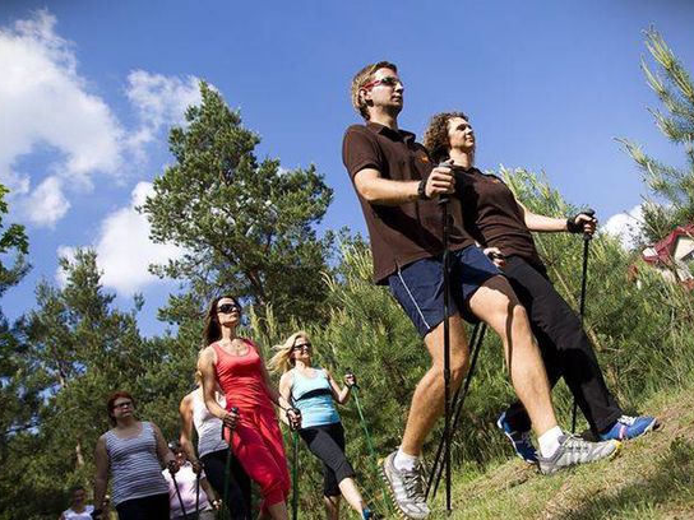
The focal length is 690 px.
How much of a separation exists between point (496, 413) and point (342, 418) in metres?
1.84

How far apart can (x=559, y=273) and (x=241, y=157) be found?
17464 mm

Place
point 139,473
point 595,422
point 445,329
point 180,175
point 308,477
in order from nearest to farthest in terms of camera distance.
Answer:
point 445,329
point 595,422
point 139,473
point 308,477
point 180,175

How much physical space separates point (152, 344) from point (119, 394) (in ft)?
72.8

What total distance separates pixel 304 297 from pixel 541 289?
1901cm

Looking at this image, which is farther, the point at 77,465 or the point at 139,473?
the point at 77,465

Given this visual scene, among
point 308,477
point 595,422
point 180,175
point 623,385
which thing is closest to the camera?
point 595,422

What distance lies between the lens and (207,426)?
17.9 feet

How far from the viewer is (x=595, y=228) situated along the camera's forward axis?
3.84 metres

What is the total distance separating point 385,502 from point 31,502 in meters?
12.2

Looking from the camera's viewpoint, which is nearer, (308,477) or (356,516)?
(356,516)

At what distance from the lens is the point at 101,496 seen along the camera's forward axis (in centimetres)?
501

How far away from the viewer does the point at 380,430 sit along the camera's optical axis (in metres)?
8.14

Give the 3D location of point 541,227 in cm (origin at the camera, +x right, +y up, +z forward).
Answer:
(122, 20, 427)

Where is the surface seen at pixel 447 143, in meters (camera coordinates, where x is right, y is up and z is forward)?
(0.63, 0.74, 4.32)

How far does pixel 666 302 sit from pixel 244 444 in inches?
205

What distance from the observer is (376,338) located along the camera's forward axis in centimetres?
809

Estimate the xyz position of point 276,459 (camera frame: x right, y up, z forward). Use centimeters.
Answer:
(-50, -140, 483)

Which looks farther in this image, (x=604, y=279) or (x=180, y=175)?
(x=180, y=175)

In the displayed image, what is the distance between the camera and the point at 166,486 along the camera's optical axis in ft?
16.9

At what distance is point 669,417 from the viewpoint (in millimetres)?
4393

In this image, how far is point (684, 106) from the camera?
23.6ft

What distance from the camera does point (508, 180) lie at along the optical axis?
7.64 m
